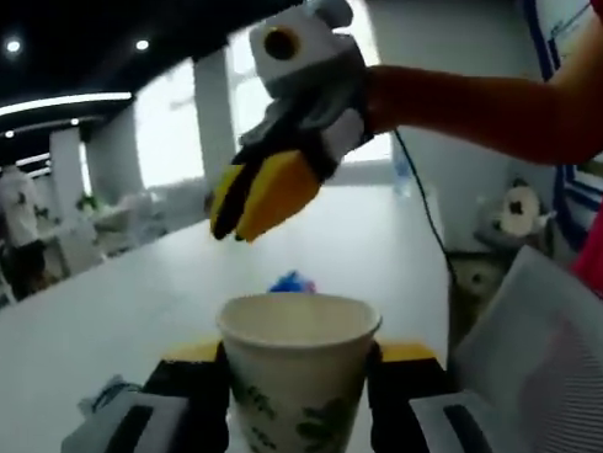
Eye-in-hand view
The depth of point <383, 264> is 0.64 metres.
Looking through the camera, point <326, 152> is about 0.13 metres away.
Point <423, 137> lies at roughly 2.03 metres from the camera.
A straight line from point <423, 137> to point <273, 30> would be 2.28 metres long.
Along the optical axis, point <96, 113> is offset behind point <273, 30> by 3.73 metres.
